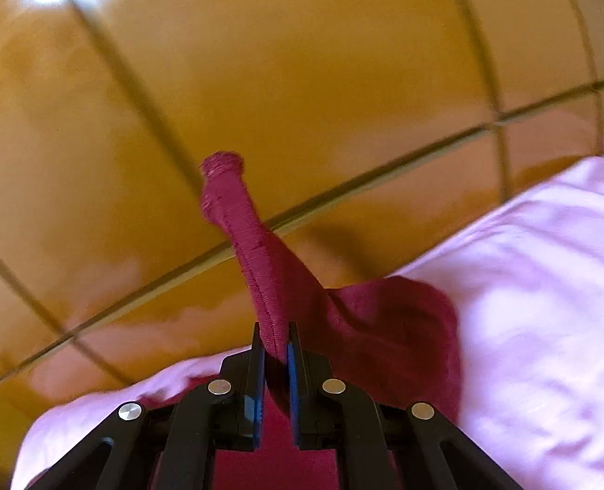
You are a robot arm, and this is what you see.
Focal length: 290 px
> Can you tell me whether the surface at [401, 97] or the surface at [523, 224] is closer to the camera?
the surface at [401, 97]
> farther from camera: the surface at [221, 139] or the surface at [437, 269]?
the surface at [437, 269]
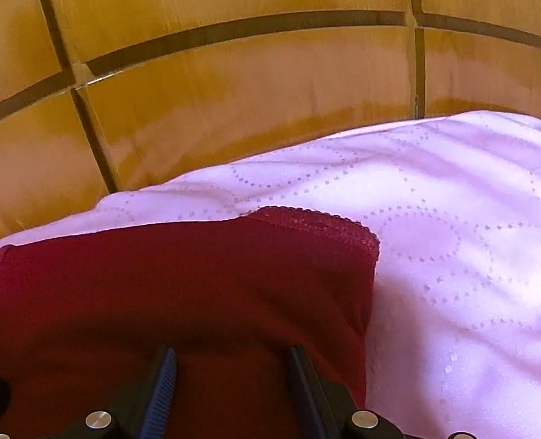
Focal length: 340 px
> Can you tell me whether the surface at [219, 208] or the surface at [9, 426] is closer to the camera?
the surface at [9, 426]
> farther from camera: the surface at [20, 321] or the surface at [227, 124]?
the surface at [227, 124]
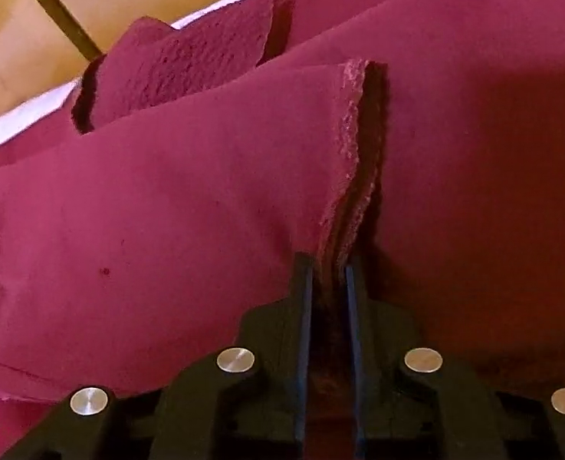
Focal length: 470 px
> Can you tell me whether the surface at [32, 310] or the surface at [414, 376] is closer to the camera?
the surface at [414, 376]
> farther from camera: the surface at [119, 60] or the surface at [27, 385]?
the surface at [119, 60]
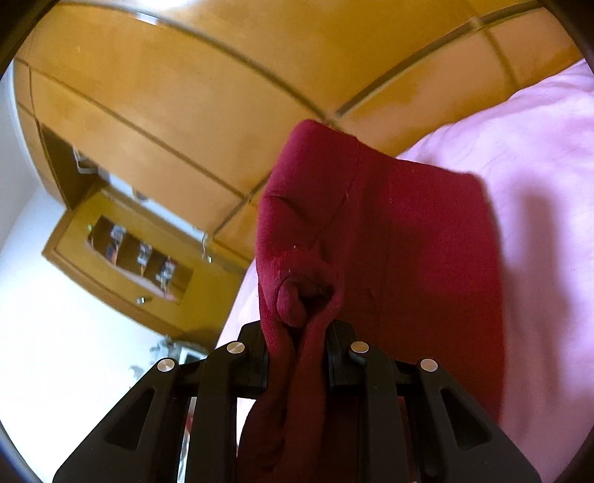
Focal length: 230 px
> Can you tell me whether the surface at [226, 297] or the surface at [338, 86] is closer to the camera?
the surface at [338, 86]
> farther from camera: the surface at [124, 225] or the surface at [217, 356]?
the surface at [124, 225]
